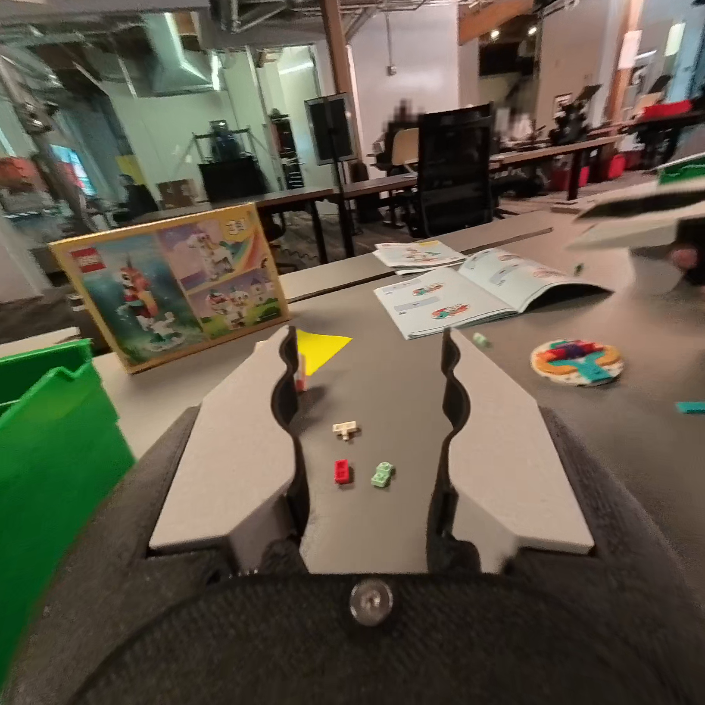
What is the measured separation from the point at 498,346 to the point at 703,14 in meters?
7.788

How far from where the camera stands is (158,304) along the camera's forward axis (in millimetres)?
389

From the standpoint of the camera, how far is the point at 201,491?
7.1 cm

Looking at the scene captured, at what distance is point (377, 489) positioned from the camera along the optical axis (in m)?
0.202

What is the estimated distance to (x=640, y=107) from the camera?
179.54 inches

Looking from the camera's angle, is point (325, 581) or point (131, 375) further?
point (131, 375)

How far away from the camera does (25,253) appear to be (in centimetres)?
435.7

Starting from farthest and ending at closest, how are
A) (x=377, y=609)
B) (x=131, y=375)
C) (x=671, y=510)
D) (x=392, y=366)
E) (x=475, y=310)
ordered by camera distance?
(x=131, y=375) → (x=475, y=310) → (x=392, y=366) → (x=671, y=510) → (x=377, y=609)

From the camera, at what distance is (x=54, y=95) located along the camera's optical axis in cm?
536.3

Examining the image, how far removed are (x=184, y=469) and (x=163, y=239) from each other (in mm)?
361

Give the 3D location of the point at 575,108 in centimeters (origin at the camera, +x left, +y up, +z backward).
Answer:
(-182.2, 197.8, -277.3)

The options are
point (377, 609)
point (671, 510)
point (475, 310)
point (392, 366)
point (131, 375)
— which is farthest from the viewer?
point (131, 375)

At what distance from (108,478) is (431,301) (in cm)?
35.5

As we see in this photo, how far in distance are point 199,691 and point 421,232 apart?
7.698 feet

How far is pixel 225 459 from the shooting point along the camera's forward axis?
0.255 ft

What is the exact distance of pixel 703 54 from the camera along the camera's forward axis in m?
4.624

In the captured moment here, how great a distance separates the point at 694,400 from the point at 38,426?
364 mm

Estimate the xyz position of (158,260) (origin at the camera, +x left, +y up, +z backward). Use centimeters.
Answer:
(19.7, 9.3, -37.6)

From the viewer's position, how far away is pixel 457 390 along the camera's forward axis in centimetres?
10.2

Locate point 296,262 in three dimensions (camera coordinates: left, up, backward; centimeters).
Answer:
(53.7, 89.3, -356.4)

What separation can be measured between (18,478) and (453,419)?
168 mm

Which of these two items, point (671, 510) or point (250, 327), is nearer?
point (671, 510)

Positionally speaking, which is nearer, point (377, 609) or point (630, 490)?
point (377, 609)
